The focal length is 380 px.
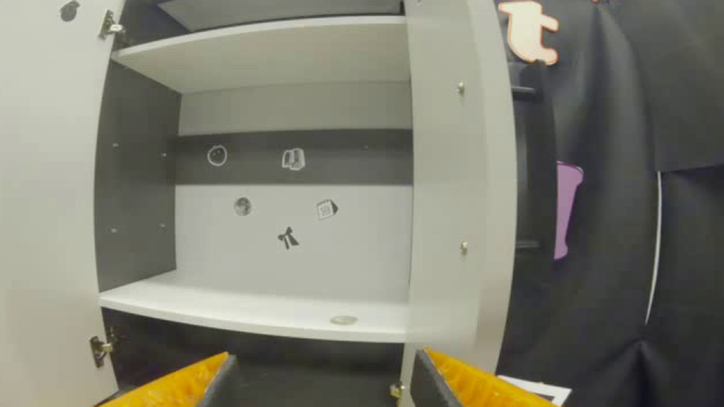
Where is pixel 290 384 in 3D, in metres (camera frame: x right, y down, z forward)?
(-0.123, 0.380, 0.593)

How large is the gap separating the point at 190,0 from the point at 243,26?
0.223m

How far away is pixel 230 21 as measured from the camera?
2.102 feet

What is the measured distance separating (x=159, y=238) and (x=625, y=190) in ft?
3.850

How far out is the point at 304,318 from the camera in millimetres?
452

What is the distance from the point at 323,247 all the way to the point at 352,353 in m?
0.265

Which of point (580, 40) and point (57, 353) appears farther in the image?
point (580, 40)

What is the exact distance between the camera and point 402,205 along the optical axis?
2.288 ft

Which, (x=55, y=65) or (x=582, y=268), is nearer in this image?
(x=55, y=65)

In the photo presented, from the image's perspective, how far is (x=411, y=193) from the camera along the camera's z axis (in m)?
0.697

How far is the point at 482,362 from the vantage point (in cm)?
15.1

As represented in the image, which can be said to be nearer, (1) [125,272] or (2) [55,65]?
(2) [55,65]

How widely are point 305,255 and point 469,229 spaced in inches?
22.22

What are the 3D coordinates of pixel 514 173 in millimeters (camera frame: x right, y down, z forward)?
(68, -15, 153)

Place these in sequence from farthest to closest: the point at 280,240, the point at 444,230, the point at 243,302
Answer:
1. the point at 280,240
2. the point at 243,302
3. the point at 444,230

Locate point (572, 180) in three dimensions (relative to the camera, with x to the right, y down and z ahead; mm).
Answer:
(571, -75, 872)

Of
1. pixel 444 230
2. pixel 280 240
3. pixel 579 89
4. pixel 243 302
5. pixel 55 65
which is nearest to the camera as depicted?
pixel 444 230

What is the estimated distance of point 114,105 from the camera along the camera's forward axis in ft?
1.584

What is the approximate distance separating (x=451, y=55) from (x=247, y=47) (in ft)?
1.334

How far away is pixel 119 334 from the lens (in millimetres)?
485

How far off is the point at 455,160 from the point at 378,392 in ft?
1.787

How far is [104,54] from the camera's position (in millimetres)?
419

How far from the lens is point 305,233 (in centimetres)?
71.0
